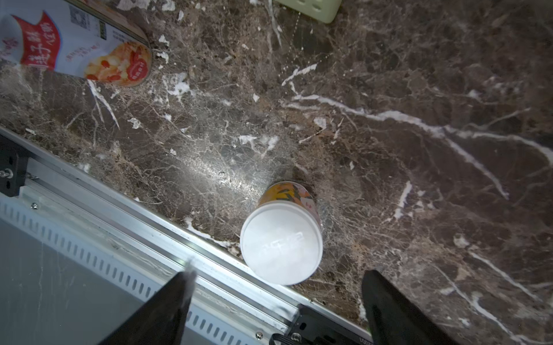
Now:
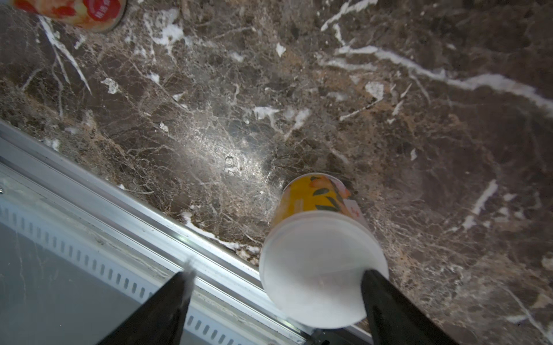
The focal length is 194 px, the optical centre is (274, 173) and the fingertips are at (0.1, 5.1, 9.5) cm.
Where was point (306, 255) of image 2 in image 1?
[270, 229]
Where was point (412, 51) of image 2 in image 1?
[341, 97]
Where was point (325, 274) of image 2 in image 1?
[284, 242]
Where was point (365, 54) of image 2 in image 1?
[311, 100]
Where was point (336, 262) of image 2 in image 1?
[290, 232]
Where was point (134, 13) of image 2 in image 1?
[156, 75]
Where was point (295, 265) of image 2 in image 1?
[264, 237]
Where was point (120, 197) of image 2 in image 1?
[134, 207]
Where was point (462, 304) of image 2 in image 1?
[405, 282]
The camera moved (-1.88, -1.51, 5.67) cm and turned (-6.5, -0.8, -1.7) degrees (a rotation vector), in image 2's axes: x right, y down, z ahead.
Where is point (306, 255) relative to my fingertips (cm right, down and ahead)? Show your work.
Match in image 1: (270, 229)
Lens distortion: small
Corrected for the turn = (270, 229) rotated by (6.5, 0.8, 1.7) degrees = (271, 206)
Disparity in y = 206 - 255 = -49 px
Pixels from centre = 206 - 173 = 33 px
Depth = (focal length * move down - pixels from centre * move ahead) / disparity = (194 * (-1.51) - 33 * 5.67) / (-49) = (-292.94 - 187.11) / (-49) = -480.05 / (-49) = 9.8 cm
Right of the camera: about 1.7 cm
Down from the camera: about 3.9 cm
Offset = (right, down, depth) - fingertips = (1.7, 3.9, 9.8) - (0.1, 5.1, 9.5) = (1.6, -1.2, 0.3) cm
Between the fingers? maybe
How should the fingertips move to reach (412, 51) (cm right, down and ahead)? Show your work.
Match in image 1: (341, 97)
Lens distortion: small
Corrected for the turn = (341, 97) rotated by (6.5, 0.8, 1.7) degrees = (350, 72)
Disparity in x = 350 - 412 = -62 px
Pixels from centre = 350 - 274 = 76 px
Depth = (focal length * move right - pixels from centre * move ahead) / disparity = (194 * (-1.88) - 76 * 5.67) / (-62) = (-364.72 - 430.92) / (-62) = -795.64 / (-62) = 12.8 cm
Right of the camera: about 9.2 cm
Down from the camera: about -7.5 cm
Offset = (right, down, depth) - fingertips = (9.2, -7.5, 12.8) - (0.1, 5.1, 9.5) = (9.1, -12.6, 3.3) cm
Between the fingers? no
